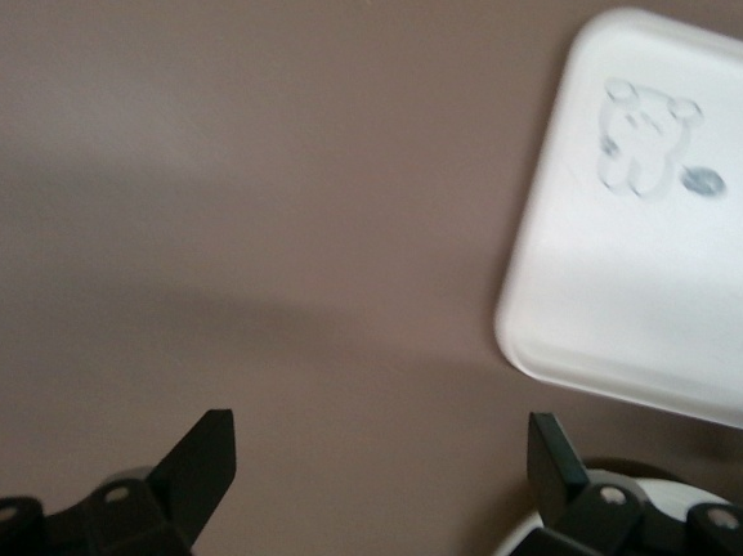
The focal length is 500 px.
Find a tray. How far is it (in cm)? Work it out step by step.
Location: (679, 286)
Edges: (651, 406), (739, 43)
Size in the image = √((739 - 651)² + (406 - 43)²) = 374 px
Physical size ≈ 22.5 cm
Depth = focal length × physical size / size in the image = 500 × 22.5 / 374 = 30.1 cm
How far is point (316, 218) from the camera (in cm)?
29.2
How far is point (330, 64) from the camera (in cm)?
28.5
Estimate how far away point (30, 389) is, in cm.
29.0
